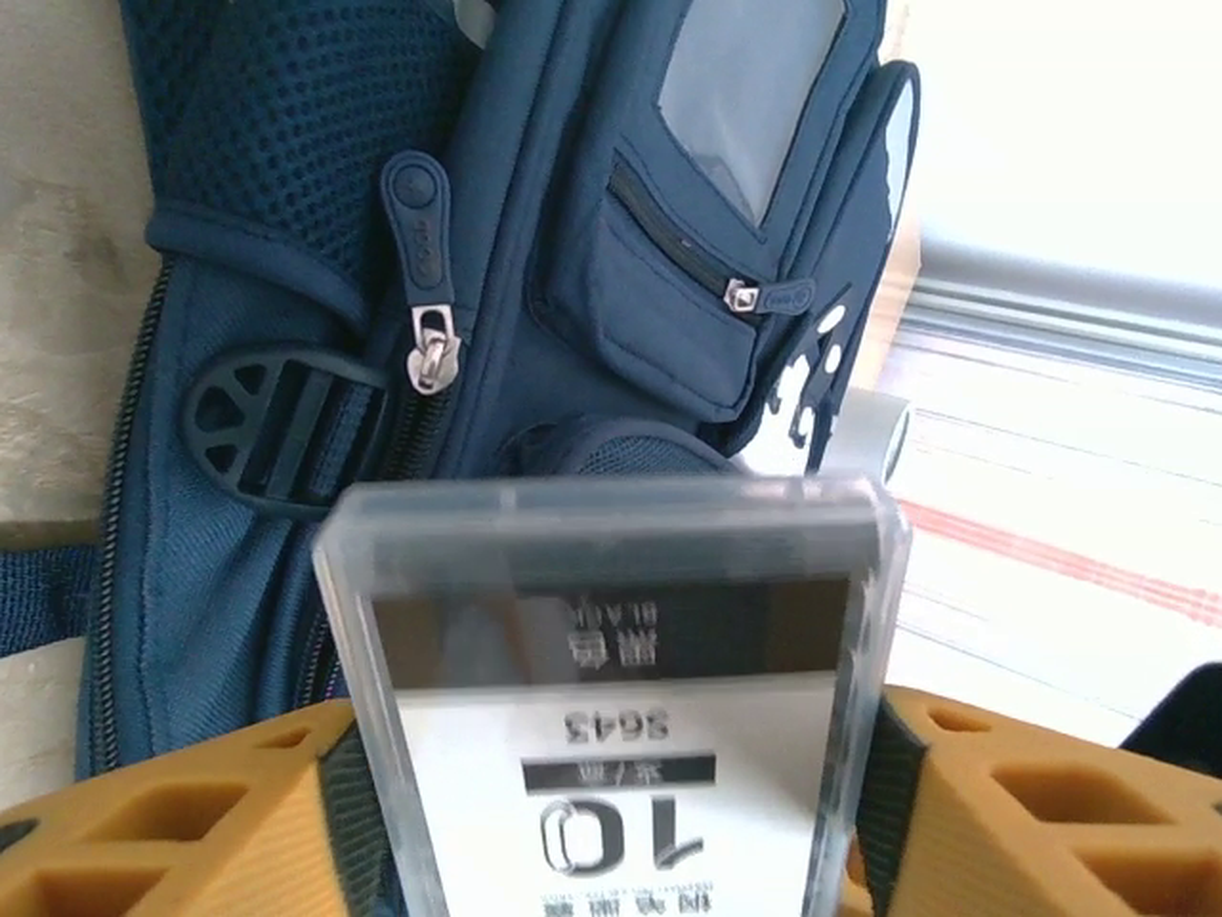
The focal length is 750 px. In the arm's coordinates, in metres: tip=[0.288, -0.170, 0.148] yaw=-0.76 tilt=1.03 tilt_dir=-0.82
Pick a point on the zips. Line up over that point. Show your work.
Zips: at (440, 354)
Going straight down, the gripper lands at: (619, 736)
Error right in the image: about 0.043 m (measured parallel to the ground, though from here the point appears left of the landing spot)
Error up in the image: about 0.023 m
Image right, in the arm's axes = (cos(yaw), sin(yaw)) = (cos(-0.76), sin(-0.76)) = (0.725, -0.689)
Image up, in the arm's axes = (-sin(yaw), cos(yaw)) = (0.689, 0.725)
Move = error right * image right + error up * image up = 0.043 * (0.725, -0.689) + 0.023 * (0.689, 0.725) = (0.047, -0.013) m
New position = tip + move = (0.288, -0.170) + (0.047, -0.013) = (0.335, -0.183) m
Distance to move = sqrt(0.047^2 + (-0.013)^2) = 0.049 m
Lined up already (within 0.02 m)? 0.049 >= 0.02, so no
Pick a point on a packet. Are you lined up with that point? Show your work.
Packet: at (611, 612)
Going straight down, the gripper lands at: (619, 736)
Error right in the image: about -0.008 m
Error up in the image: about 0.027 m
Image right, in the arm's axes = (cos(yaw), sin(yaw)) = (cos(-0.76), sin(-0.76)) = (0.725, -0.689)
Image up, in the arm's axes = (-sin(yaw), cos(yaw)) = (0.689, 0.725)
Move = error right * image right + error up * image up = -0.008 * (0.725, -0.689) + 0.027 * (0.689, 0.725) = (0.013, 0.025) m
New position = tip + move = (0.288, -0.170) + (0.013, 0.025) = (0.301, -0.145) m
Distance to move = sqrt(0.013^2 + 0.025^2) = 0.028 m
Lined up (within 0.02 m)? 0.028 >= 0.02, so no
